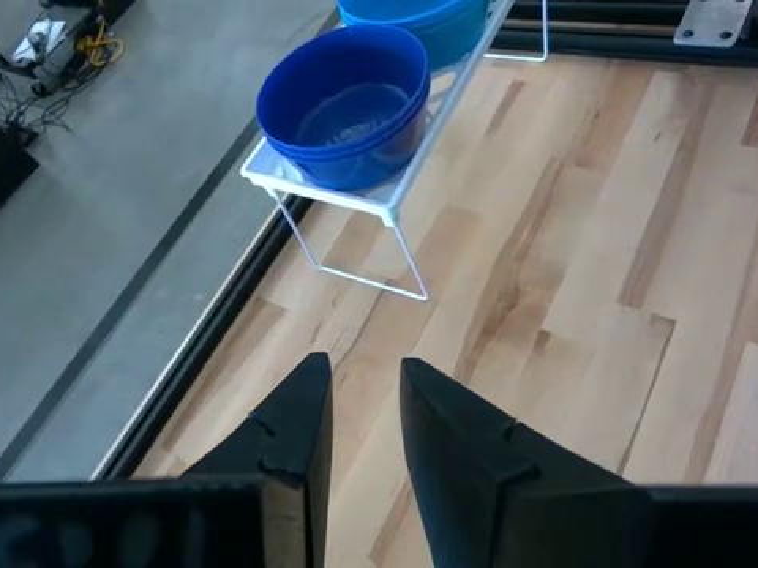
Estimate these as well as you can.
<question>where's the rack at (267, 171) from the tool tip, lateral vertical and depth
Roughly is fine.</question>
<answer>54 mm left / 6 mm up / 303 mm forward.</answer>
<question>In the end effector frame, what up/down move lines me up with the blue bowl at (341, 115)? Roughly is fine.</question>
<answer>46 mm up.</answer>
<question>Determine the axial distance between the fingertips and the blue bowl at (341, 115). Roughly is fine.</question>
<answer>About 315 mm.</answer>
